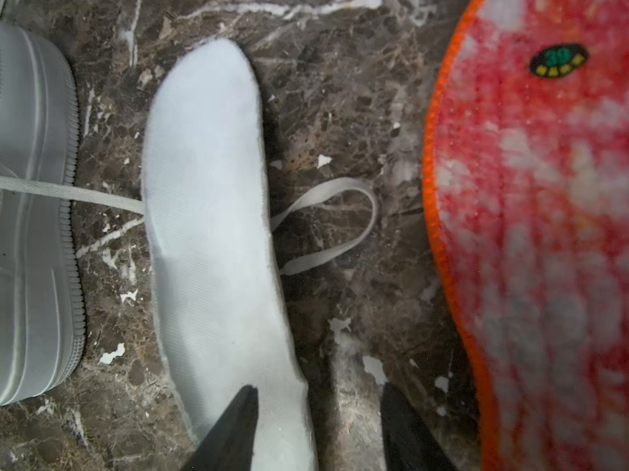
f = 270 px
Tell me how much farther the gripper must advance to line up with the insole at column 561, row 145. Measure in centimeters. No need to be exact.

3

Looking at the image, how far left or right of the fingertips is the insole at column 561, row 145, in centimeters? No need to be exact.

right 8

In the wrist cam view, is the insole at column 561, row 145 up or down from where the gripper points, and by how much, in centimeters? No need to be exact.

up 8

